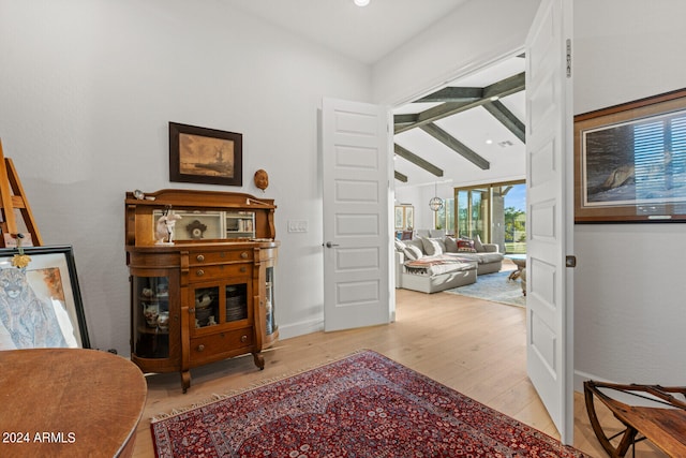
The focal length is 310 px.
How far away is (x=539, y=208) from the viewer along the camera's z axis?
75.7 inches

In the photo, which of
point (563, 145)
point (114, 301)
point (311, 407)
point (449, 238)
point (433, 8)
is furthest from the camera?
point (449, 238)

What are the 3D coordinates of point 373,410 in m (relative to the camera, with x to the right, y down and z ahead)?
(0.18, 1.06, 1.81)

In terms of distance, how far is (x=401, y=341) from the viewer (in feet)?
9.61

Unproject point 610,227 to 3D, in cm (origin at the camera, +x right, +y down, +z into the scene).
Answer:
(170, -1, 197)

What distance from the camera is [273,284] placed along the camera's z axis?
2.76 metres

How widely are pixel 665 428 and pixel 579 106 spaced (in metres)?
1.87

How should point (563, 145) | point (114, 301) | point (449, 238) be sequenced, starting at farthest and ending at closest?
point (449, 238), point (114, 301), point (563, 145)

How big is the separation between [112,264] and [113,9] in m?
1.88

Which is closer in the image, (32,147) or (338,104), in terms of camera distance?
(32,147)

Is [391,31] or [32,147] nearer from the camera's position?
[32,147]

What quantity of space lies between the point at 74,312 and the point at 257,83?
2308mm

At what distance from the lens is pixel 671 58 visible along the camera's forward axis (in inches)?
68.2

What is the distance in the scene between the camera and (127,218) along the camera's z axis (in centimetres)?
230

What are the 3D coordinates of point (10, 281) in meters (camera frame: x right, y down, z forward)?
(-1.60, 0.25, 1.49)

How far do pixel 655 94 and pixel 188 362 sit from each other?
3303 mm

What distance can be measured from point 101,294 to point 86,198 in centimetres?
69

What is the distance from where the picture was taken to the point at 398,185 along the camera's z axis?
12367 millimetres

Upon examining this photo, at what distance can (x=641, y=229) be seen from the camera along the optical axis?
1855mm

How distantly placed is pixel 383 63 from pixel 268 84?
1.42 metres

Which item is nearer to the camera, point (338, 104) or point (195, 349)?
point (195, 349)

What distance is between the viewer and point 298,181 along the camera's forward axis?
318cm

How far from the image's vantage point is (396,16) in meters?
2.90
